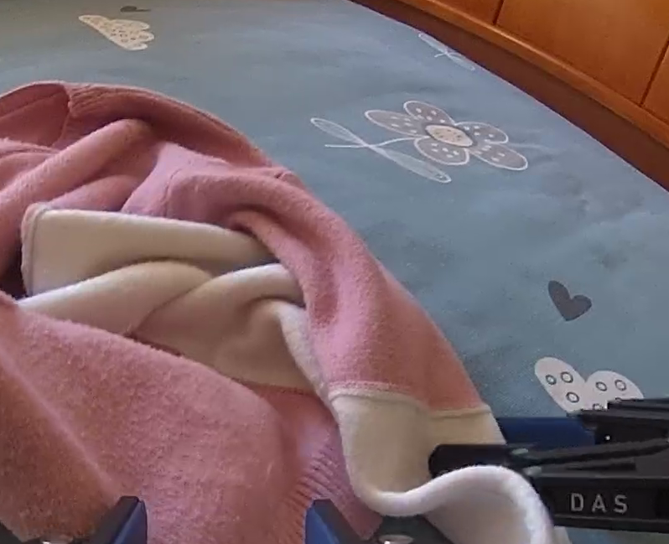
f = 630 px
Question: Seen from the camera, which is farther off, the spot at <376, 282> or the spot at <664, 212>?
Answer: The spot at <664, 212>.

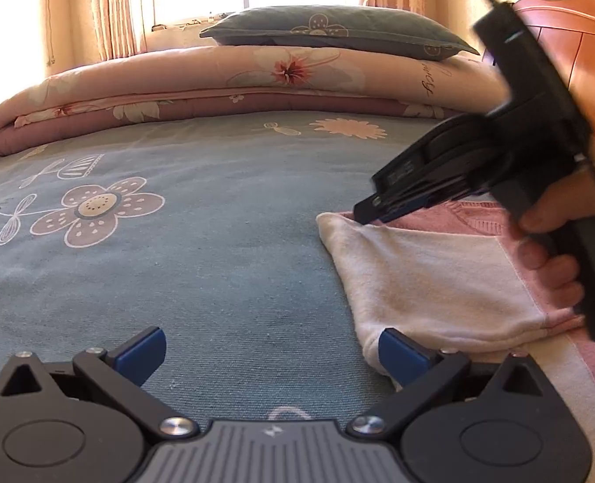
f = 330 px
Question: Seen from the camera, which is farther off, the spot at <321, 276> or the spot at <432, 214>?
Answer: The spot at <432, 214>.

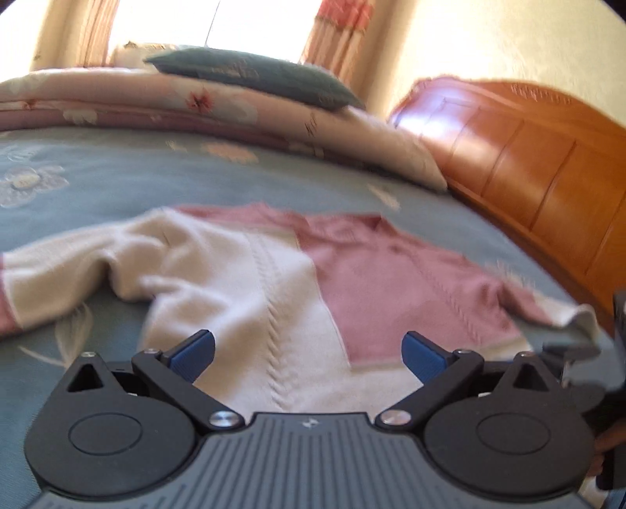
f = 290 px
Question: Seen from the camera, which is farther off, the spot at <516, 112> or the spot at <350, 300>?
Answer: The spot at <516, 112>.

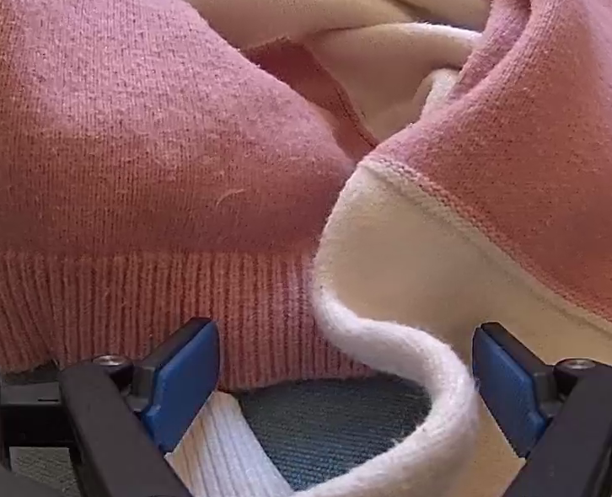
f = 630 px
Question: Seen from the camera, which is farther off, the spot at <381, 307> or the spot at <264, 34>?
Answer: The spot at <264, 34>.

